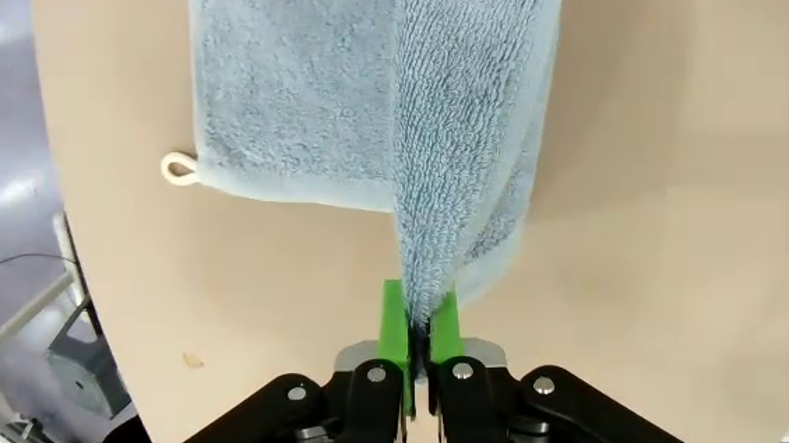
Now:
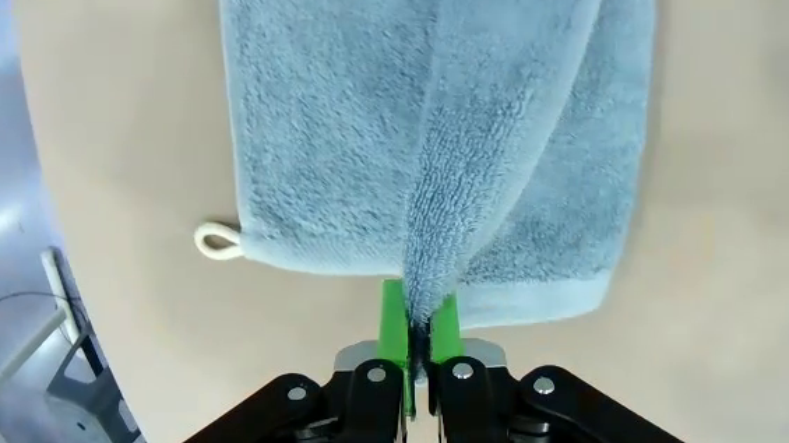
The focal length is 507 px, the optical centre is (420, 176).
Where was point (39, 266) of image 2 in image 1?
[51, 229]
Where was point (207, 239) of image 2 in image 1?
[171, 167]
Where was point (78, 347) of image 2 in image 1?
[83, 309]
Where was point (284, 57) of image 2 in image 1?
[235, 10]
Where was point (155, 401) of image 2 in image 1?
[126, 325]
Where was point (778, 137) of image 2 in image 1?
[683, 93]
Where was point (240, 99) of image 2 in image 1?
[201, 45]
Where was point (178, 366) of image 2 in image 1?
[145, 289]
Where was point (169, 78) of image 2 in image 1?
[148, 28]
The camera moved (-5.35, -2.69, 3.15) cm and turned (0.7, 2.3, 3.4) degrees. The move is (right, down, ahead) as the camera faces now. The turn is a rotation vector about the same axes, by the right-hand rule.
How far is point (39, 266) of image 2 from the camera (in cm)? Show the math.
In image 1: (51, 229)
Lens distortion: too large to triangulate
Estimated depth ~ 152.4 cm
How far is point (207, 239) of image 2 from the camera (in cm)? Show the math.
In image 1: (171, 167)
Lens distortion: too large to triangulate
Estimated depth ~ 25.9 cm
